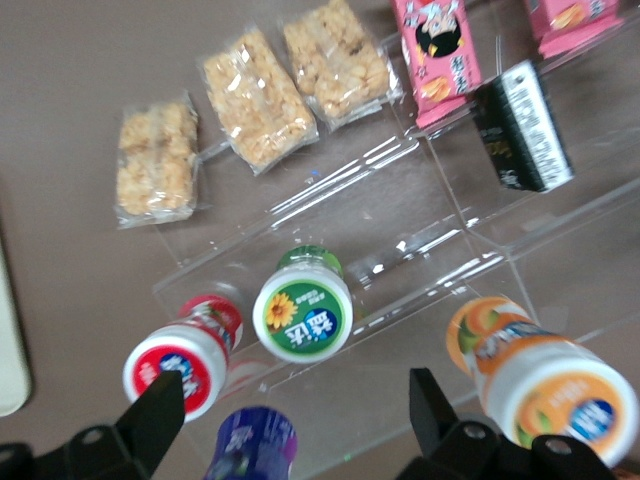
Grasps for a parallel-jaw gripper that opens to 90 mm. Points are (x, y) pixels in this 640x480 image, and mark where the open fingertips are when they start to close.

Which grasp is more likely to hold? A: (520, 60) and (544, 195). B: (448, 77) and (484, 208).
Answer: A

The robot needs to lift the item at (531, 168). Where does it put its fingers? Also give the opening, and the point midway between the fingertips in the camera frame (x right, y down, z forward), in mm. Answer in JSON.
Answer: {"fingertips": [[474, 186], [546, 69]], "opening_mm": 85, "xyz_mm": [121, -72, 249]}

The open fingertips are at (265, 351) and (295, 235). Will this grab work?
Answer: Yes

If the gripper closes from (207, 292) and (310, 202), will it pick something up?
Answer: No

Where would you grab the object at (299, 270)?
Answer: [[246, 288], [366, 313]]

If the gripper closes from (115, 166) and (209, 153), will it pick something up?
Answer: Yes

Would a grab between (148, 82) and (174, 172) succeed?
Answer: No

